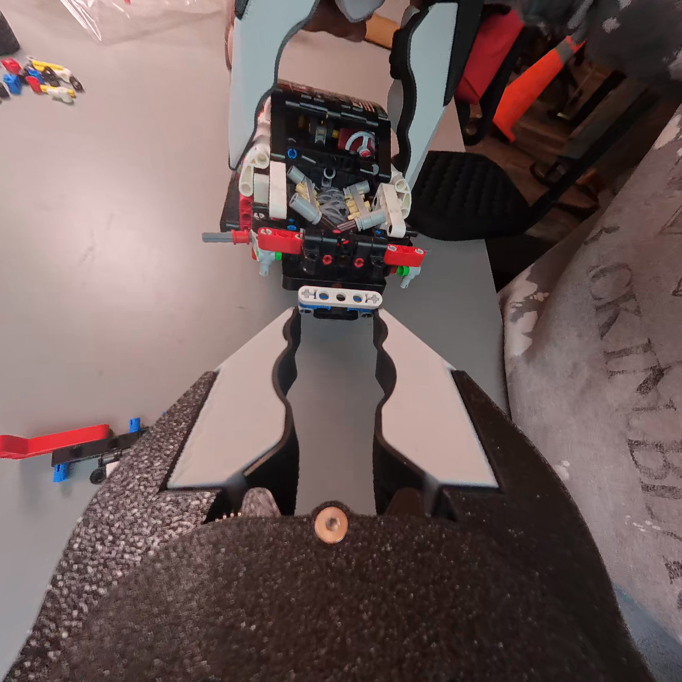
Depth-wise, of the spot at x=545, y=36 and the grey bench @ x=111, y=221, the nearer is the grey bench @ x=111, y=221.
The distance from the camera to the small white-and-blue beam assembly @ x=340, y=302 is 13.2 cm.
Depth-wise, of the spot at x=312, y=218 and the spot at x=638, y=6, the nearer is the spot at x=312, y=218.
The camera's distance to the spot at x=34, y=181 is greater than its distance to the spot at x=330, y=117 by 4.7 cm.
